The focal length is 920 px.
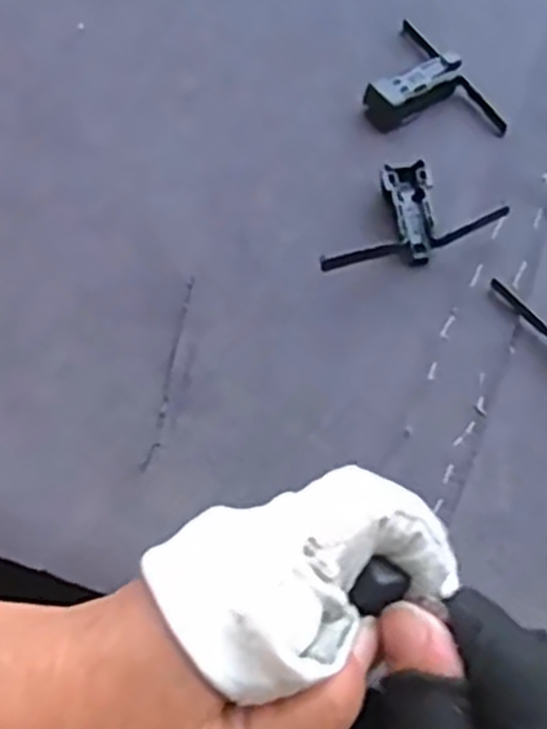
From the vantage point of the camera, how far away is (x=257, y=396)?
368 mm

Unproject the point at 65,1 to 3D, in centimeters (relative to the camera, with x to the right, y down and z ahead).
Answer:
(-10.6, -18.7, 50.1)

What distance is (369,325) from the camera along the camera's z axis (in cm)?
38.2

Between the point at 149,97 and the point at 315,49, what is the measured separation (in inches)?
3.39

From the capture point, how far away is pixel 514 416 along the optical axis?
1.158 ft

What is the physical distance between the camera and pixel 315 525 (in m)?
0.233

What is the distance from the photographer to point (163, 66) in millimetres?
468

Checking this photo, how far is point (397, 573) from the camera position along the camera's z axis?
0.799ft

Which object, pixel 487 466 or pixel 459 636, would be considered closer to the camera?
pixel 459 636

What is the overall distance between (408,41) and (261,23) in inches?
2.96

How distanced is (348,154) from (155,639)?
0.894ft

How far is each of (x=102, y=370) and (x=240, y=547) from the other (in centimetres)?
16.1

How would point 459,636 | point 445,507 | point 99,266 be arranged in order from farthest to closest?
1. point 99,266
2. point 445,507
3. point 459,636

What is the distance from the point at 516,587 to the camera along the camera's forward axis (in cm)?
31.8

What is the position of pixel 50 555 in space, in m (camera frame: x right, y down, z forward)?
(-0.081, 0.071, 0.345)

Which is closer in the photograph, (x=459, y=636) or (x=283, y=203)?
(x=459, y=636)

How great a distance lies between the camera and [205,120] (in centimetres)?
44.4

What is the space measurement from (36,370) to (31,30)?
0.669ft

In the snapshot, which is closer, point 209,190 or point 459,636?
point 459,636

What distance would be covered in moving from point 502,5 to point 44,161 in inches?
9.57

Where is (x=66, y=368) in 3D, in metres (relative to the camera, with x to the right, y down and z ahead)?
(-0.082, 0.002, 0.382)

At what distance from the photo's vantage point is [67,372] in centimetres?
38.1

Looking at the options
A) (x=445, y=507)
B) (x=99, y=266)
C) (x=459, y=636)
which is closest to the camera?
(x=459, y=636)
